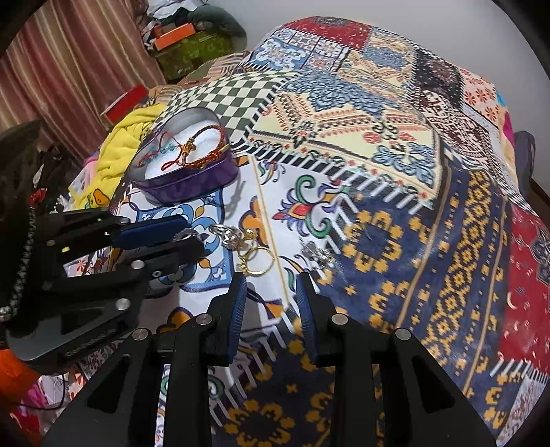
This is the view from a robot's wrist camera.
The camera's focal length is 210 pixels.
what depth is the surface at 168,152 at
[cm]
17.6 centimeters

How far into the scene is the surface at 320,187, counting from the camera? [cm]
14.6 centimeters

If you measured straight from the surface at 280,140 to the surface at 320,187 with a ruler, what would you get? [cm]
5.9 centimeters

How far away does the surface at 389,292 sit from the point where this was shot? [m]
0.116 meters

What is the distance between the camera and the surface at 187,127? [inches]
7.7 inches

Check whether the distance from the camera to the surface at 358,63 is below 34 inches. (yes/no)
yes

